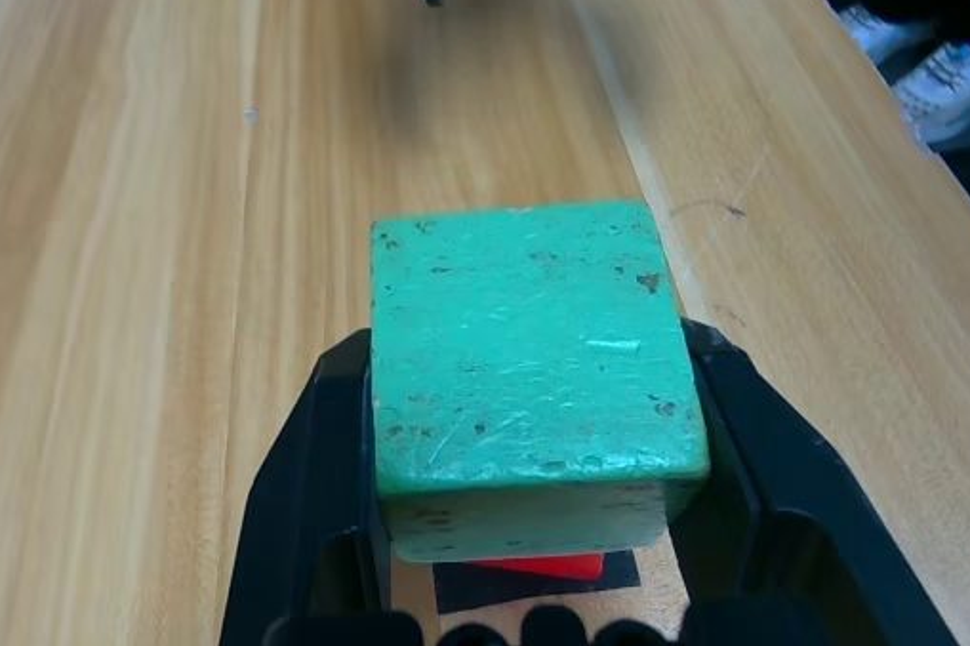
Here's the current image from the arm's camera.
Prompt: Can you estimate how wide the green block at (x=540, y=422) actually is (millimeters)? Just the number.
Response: 42

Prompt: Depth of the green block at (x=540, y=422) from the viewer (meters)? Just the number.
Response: 0.096

